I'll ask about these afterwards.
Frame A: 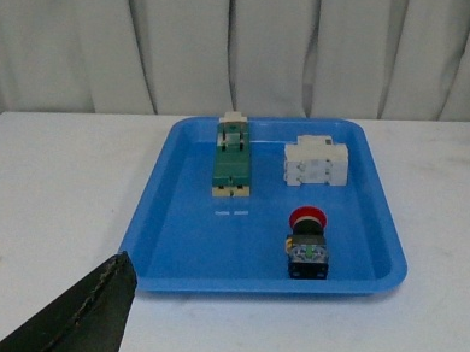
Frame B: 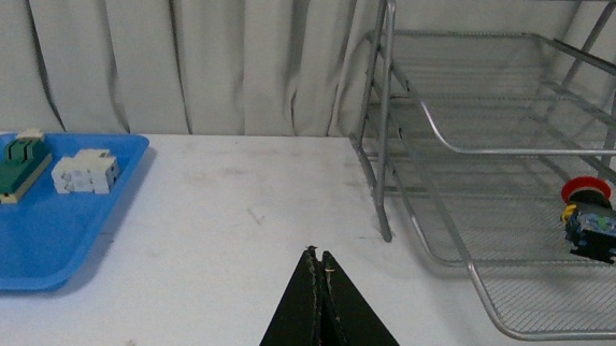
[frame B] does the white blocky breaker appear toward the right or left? left
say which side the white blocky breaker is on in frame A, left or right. right
